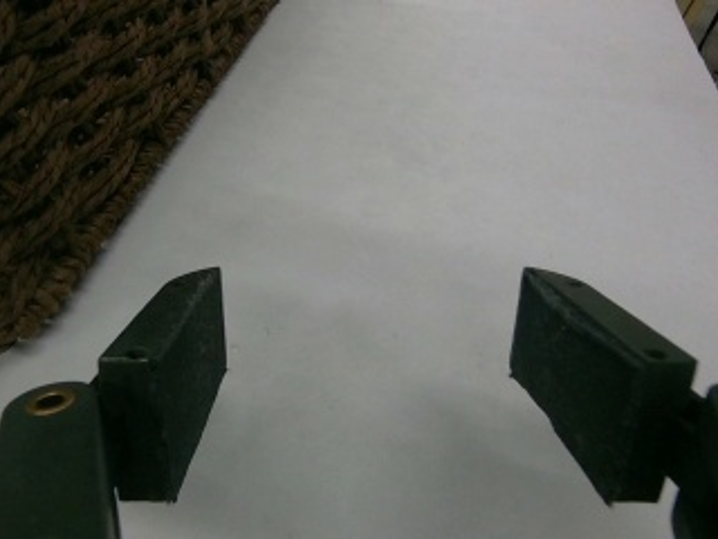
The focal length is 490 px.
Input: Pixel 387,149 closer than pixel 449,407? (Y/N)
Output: N.
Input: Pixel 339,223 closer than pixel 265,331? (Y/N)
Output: N.
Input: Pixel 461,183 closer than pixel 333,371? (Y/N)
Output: N.
